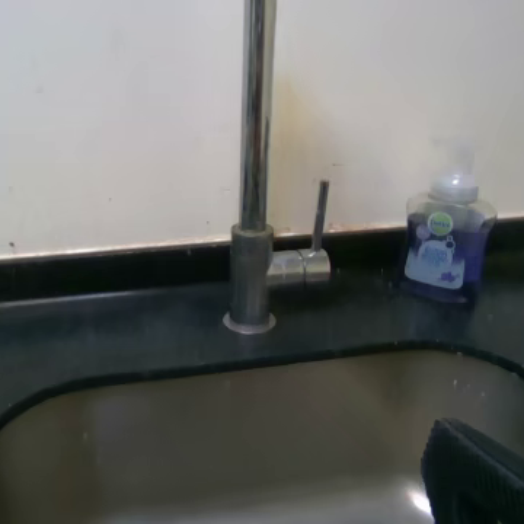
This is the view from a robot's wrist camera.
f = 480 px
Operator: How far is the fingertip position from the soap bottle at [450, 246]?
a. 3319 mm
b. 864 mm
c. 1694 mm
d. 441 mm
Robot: d
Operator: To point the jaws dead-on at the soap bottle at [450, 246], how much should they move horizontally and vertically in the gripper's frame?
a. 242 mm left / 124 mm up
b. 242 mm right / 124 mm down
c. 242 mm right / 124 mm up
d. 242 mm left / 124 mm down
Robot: b
